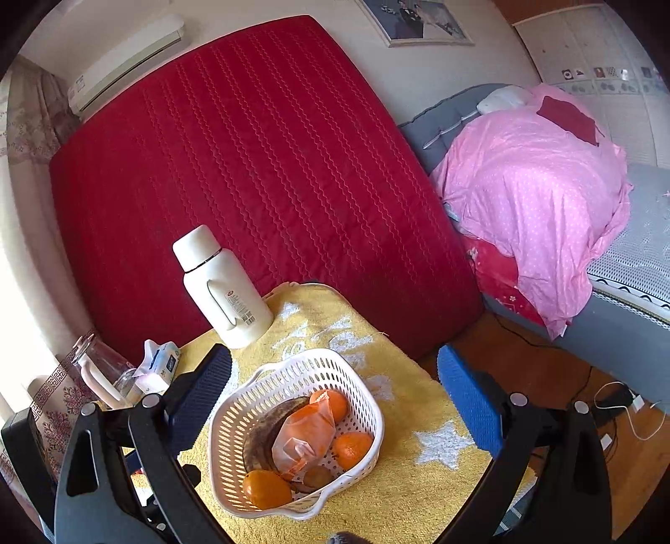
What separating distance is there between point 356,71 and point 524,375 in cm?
155.4

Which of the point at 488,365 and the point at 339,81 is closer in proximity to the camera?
the point at 488,365

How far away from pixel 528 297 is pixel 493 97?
1442mm

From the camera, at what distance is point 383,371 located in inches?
11.58

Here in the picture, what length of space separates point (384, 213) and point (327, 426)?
37.31 inches

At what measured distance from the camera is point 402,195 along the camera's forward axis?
104.8 centimetres

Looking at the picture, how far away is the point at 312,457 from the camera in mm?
169

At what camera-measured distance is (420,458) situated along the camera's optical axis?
17.7 cm

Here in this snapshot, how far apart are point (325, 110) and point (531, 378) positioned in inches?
55.74

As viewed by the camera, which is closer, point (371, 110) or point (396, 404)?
point (396, 404)

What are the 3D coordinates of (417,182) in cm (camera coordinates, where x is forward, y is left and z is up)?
(105.5, -38.3, 41.1)

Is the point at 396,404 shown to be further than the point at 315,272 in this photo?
No

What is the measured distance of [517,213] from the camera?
0.733m

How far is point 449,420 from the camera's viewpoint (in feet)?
0.653

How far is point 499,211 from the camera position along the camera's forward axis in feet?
2.764

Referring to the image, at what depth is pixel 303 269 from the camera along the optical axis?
1.011m

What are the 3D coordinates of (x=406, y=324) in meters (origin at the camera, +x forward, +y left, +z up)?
(1.093, -0.331, -0.223)
